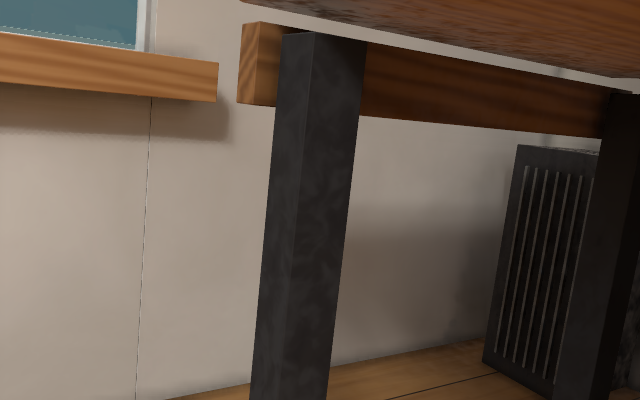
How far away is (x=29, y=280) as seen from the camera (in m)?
0.995

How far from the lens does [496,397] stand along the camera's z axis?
134.8 cm

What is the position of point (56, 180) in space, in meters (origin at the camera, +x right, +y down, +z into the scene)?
(-0.463, -0.034, 0.985)

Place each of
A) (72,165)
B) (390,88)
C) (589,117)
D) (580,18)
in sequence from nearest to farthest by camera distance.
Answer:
(580,18) < (390,88) < (589,117) < (72,165)

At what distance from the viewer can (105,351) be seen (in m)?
1.094

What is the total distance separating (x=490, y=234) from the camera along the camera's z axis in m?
1.634

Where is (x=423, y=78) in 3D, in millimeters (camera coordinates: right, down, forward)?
(121, -142, 655)

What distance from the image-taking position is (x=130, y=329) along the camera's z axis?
1.112 m

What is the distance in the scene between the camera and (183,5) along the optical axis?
1041 mm

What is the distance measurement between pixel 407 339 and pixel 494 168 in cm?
53.8

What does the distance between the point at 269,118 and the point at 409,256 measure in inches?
21.88

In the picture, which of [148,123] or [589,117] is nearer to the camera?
[589,117]

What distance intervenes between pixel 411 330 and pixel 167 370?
678mm

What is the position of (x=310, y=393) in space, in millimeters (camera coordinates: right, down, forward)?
(-10, 196, 568)

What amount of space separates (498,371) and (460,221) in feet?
1.345

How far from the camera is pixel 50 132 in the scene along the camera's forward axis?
96.5 cm

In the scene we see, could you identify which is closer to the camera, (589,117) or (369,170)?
(589,117)

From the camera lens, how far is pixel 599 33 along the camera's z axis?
0.522 meters

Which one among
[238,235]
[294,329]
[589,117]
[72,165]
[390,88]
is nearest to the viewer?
[294,329]

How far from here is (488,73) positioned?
71.0 cm

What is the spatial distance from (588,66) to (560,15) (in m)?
0.384

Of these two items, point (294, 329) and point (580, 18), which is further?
point (294, 329)

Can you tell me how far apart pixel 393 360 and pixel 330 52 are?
1149 mm
